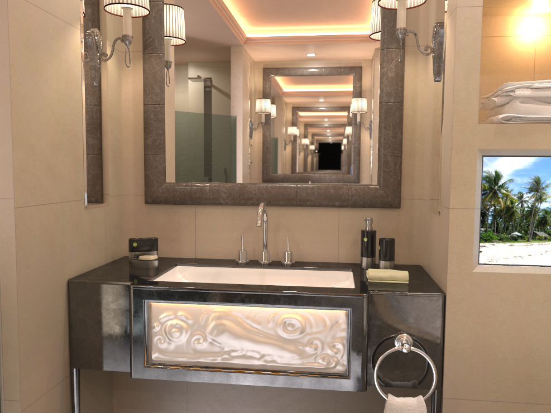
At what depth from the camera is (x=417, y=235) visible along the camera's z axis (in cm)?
212

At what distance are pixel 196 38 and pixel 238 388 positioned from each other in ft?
4.99

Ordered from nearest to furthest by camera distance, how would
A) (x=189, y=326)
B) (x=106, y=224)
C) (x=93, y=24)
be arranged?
1. (x=189, y=326)
2. (x=93, y=24)
3. (x=106, y=224)

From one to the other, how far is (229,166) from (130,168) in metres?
0.46

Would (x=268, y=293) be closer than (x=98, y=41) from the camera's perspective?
Yes

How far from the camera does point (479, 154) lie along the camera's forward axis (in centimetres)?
160

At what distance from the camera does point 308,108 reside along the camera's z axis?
2114 millimetres

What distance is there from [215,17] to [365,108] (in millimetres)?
759

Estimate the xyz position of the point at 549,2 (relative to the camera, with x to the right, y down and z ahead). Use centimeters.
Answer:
(96, -72, 174)

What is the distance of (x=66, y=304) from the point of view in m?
1.80

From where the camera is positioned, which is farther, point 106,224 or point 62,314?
point 106,224

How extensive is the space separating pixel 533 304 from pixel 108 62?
1866 millimetres

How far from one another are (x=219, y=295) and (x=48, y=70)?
37.5 inches

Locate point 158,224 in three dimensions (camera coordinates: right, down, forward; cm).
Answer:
(-53, 8, 225)

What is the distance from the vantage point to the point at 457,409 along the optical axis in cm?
166

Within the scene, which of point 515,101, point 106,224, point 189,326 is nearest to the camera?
point 515,101

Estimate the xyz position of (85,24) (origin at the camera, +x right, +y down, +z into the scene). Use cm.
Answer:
(-73, -69, 189)

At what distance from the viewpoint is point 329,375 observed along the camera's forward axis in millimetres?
1659

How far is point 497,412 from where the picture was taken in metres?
1.64

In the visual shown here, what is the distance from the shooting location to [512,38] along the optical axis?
1899 millimetres

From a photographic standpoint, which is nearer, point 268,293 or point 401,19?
point 268,293

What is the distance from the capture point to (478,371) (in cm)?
164

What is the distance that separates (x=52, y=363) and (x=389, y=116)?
1.59 metres
